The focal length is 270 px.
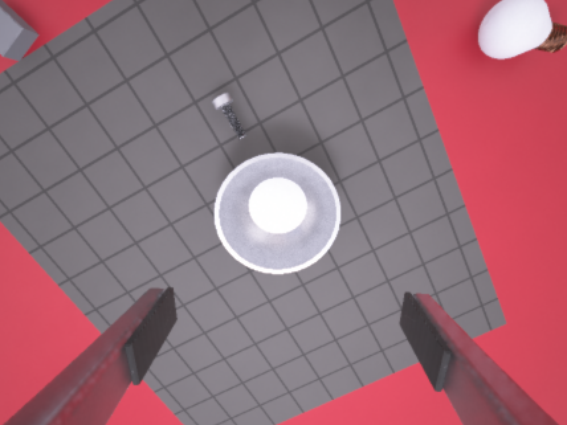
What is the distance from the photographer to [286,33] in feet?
0.665

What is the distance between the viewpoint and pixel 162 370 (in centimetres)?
28.9

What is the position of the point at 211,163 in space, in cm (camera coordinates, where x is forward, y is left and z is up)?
(22.9, 6.0, 4.1)

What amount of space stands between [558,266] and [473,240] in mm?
97

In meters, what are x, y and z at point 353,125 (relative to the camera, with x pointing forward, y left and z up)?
(0.222, -0.058, 0.072)

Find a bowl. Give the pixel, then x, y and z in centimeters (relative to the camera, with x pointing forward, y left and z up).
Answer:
(277, 213), at (23.9, 0.5, -0.1)

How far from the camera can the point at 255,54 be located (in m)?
0.206

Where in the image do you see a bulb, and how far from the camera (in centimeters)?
(521, 28), 17.2 centimeters

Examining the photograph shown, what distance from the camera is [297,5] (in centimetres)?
19.8

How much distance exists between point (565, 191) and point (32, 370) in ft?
1.792

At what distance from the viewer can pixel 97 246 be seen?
0.248 meters

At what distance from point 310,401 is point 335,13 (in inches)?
14.78

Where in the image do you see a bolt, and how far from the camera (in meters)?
(229,113), 0.208 meters

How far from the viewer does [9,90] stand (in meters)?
0.211

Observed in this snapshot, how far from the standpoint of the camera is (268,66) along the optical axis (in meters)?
0.209

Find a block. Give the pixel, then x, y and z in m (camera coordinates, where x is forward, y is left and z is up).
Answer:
[0,27], at (0.186, 0.190, 0.125)

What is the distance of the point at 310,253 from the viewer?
0.224m

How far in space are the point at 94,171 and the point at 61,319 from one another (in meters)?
0.155
